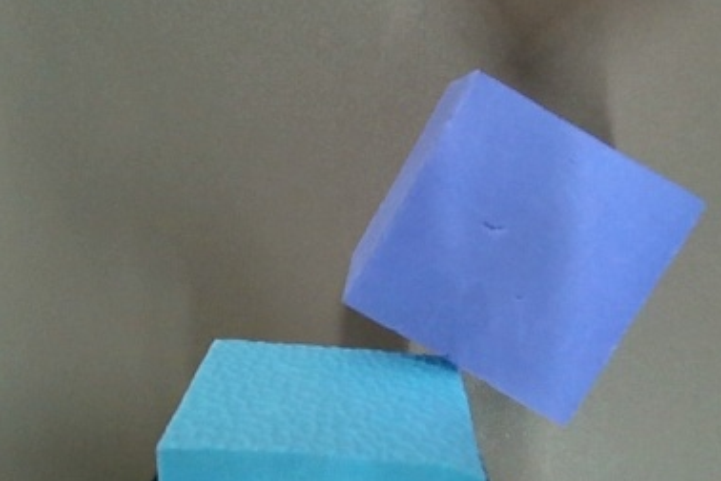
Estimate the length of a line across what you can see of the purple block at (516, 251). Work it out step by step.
Physical size ≈ 5.9 cm
Opposite edges: (453, 361), (586, 131)
Size in pixels = √((586 − 453)² + (361 − 131)²) = 266 px
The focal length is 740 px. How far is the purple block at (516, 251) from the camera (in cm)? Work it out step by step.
Depth = focal length × physical size / size in pixels = 740 × 5.9 / 266 = 16.4 cm
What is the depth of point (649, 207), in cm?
16.4
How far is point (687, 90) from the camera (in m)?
0.22
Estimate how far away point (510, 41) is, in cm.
21.6
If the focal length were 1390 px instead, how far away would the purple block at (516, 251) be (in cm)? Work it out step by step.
Depth = focal length × physical size / size in pixels = 1390 × 5.9 / 266 = 30.8 cm
